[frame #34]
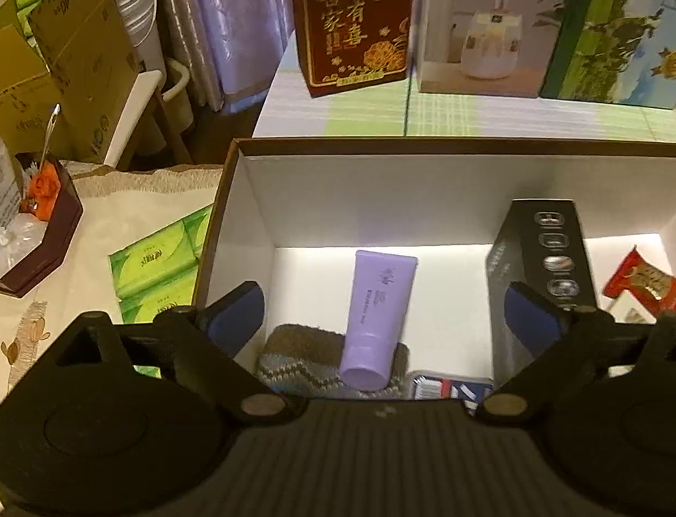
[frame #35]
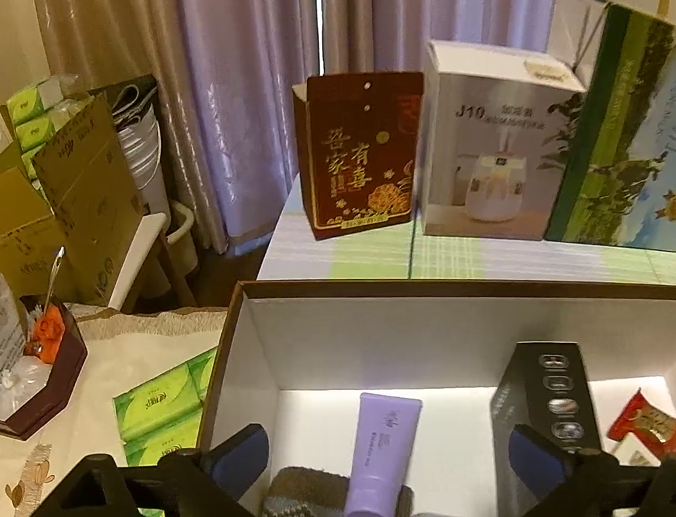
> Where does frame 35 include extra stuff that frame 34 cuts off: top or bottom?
top
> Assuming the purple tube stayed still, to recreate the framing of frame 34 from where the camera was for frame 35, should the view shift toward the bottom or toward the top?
toward the bottom
